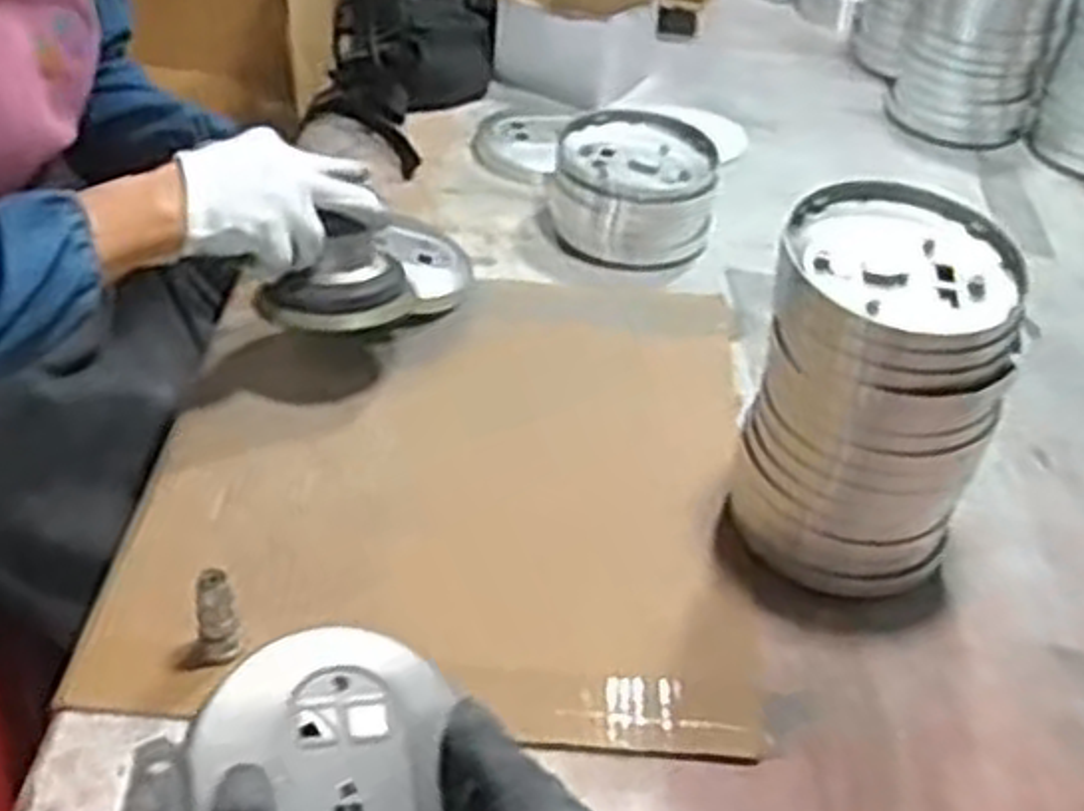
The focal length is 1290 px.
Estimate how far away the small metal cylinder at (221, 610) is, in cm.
70.9
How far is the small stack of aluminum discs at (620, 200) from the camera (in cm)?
112.3
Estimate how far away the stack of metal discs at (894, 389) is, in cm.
78.8
